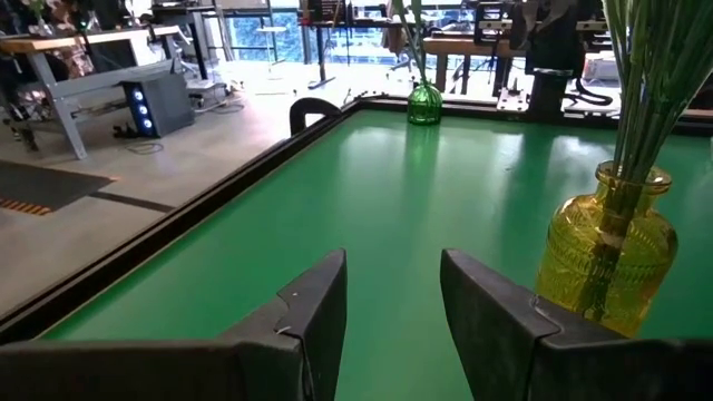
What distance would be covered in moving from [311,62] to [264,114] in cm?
166.3

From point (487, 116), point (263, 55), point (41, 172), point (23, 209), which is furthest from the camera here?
point (263, 55)

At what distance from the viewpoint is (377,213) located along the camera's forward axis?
0.404 meters

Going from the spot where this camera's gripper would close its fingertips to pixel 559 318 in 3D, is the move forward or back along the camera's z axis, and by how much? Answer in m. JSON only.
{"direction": "back", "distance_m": 0.045}

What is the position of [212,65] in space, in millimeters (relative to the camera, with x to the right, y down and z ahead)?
(-2064, -1938, 5002)

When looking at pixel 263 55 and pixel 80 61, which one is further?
pixel 263 55

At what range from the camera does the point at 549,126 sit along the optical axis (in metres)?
0.642

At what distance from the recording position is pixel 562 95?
2.088 ft

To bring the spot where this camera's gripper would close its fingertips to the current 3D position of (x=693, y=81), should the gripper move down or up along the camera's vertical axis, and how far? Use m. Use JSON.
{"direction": "up", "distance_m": 0.075}

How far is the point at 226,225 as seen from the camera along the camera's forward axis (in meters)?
0.392

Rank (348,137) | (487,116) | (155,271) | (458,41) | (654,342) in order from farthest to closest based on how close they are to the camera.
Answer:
(458,41), (487,116), (348,137), (155,271), (654,342)

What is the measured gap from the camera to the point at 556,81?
630 millimetres

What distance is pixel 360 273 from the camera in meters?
0.318

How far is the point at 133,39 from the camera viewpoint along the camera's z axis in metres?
3.128

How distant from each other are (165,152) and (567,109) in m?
2.989

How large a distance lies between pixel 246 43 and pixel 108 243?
161.92 inches

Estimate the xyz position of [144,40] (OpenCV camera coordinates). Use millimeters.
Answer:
(-1969, -1491, 3257)

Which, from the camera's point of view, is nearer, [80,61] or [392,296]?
[392,296]

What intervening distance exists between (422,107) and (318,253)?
411mm

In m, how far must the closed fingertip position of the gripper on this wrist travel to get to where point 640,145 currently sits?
0.155

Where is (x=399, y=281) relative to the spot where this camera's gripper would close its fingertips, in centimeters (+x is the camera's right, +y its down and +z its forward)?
(2.3, 4.7, 19.8)

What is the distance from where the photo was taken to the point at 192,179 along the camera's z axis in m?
2.434

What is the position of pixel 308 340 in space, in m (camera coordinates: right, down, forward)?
(-0.009, 0.023, 0.061)

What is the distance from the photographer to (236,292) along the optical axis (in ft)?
0.990

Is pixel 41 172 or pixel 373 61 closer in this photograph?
pixel 41 172

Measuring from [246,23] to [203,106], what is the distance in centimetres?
172.5

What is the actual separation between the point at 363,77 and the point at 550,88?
4.307 metres
